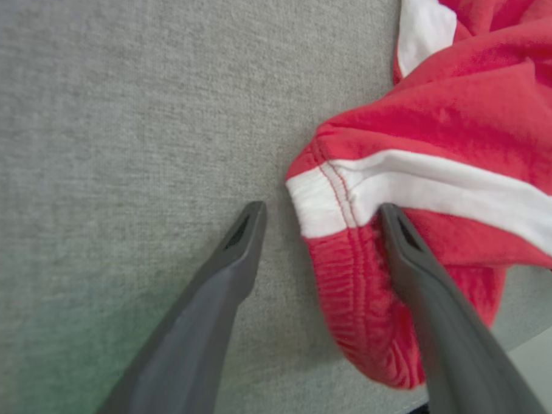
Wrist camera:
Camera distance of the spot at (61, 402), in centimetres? 7.7cm.
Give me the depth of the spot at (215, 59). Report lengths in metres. 0.099m.
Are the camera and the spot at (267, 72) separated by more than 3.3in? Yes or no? Yes.
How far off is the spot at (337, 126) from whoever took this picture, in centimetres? 9.6cm.
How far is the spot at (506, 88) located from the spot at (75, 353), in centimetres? 15.2cm.
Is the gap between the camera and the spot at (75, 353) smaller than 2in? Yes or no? No.
